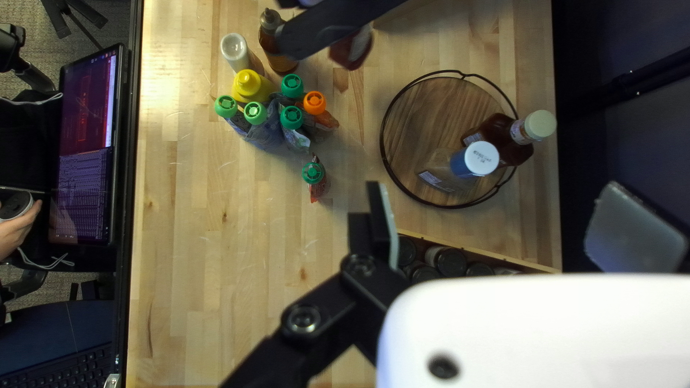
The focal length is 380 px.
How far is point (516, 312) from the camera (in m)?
0.081
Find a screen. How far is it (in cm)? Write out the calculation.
Pixel: (84, 147)
Endpoints: (79, 242), (90, 57)
Span in pixels = √((90 - 79)² + (242 - 57)²) = 185 px
Actual span ≈ 35.1 cm
Distance from the camera = focal length · actual span / span in pixels = 380 · 35.1 / 185 = 72.1 cm
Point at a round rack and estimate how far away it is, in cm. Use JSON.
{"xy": [438, 107], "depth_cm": 66.9}
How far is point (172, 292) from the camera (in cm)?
66.4
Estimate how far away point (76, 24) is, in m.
1.490
